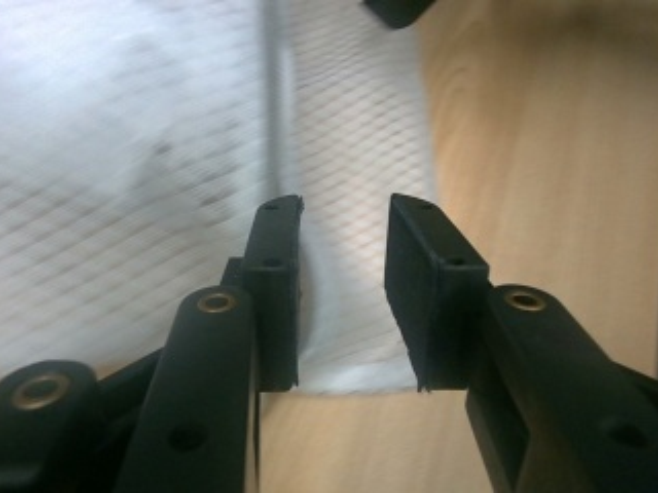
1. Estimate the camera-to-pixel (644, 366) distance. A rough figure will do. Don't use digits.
twenty centimetres
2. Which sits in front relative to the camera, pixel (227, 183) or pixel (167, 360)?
pixel (167, 360)
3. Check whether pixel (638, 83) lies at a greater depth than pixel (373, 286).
yes
